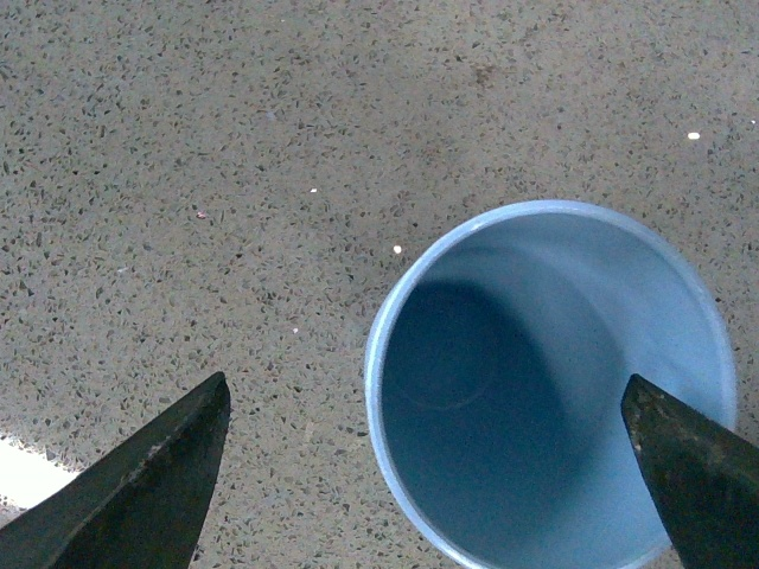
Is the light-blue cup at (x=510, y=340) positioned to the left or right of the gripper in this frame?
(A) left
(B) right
B
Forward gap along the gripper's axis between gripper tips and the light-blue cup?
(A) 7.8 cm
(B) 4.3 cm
A
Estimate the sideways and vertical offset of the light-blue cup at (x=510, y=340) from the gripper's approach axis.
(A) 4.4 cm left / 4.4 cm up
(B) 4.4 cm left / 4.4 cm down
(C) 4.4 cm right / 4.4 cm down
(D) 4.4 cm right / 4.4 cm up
C
